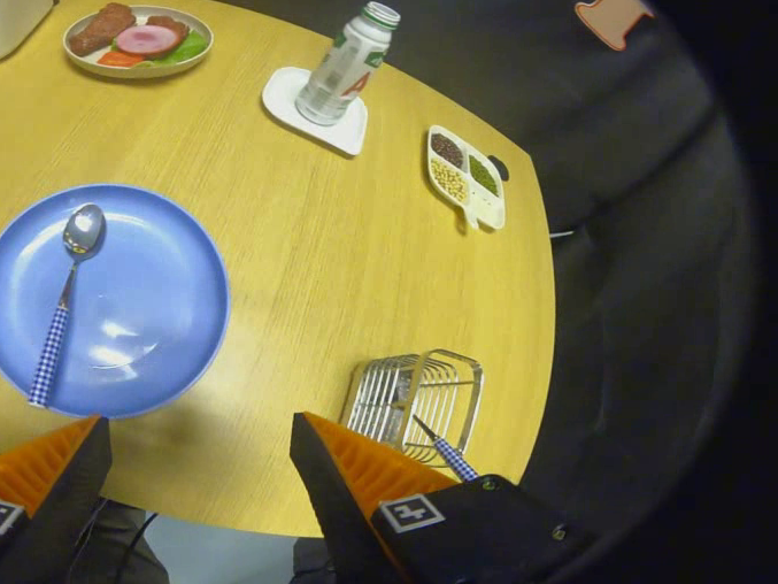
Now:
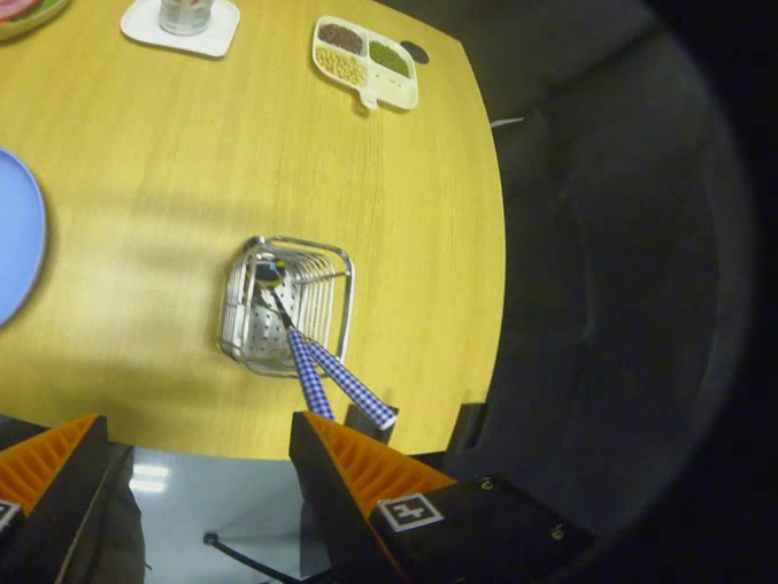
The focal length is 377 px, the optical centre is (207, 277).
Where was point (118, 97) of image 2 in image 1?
[262, 177]
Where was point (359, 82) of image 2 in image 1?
[463, 199]
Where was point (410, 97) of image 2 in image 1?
[498, 216]
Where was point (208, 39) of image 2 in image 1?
[342, 134]
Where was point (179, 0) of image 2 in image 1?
[333, 87]
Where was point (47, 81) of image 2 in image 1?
[187, 140]
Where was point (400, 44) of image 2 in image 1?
[488, 159]
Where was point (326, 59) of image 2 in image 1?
[439, 172]
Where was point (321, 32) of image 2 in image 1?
[432, 143]
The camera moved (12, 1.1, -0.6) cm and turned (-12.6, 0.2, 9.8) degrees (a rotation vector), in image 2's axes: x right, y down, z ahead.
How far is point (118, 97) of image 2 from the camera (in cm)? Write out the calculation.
Same point in image 1: (262, 177)
Lens distortion: too large to triangulate
Depth by eye ≈ 34.4 cm
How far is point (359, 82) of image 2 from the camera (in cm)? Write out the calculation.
Same point in image 1: (463, 199)
Lens distortion: too large to triangulate
Depth by eye ≈ 36.9 cm
